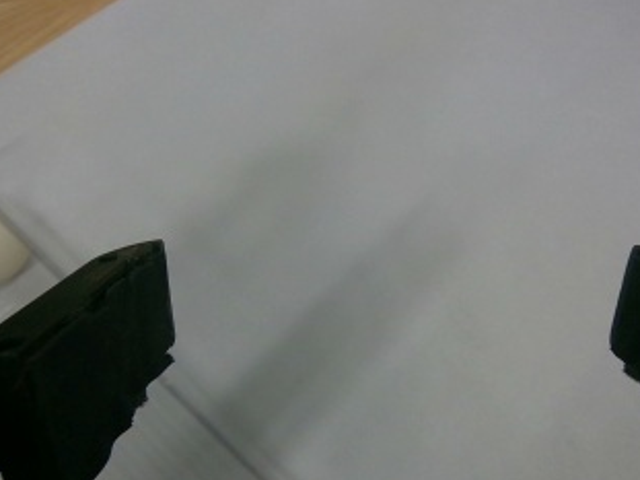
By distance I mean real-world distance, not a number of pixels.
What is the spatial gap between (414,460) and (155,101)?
241 mm

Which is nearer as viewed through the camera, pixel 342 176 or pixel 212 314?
pixel 212 314

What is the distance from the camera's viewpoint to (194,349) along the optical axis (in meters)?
0.223

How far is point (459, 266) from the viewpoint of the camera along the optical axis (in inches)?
9.34

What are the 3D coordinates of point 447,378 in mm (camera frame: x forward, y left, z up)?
(218, -64, -69)

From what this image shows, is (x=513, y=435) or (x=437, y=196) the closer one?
(x=513, y=435)

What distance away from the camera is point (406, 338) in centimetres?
22.5

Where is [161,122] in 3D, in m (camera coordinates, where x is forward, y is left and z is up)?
(0.266, 0.091, 0.068)

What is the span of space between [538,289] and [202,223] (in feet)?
0.604

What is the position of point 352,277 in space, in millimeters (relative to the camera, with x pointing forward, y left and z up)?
(235, -18, -20)

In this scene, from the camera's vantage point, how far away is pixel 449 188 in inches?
9.95

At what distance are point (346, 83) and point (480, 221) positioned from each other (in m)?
0.117

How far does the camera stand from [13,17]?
305 millimetres

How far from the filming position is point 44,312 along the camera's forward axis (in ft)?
0.221

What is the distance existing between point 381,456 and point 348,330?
0.060m

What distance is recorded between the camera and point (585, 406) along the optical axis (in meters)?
0.213

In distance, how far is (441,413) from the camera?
21.3 centimetres

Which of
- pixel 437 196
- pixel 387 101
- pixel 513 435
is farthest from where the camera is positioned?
pixel 387 101

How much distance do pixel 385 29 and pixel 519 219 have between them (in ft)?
0.493

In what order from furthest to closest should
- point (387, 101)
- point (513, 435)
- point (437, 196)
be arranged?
1. point (387, 101)
2. point (437, 196)
3. point (513, 435)

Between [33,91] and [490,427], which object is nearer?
[490,427]

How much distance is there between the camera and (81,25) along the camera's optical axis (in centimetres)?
29.0

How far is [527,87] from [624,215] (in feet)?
0.323
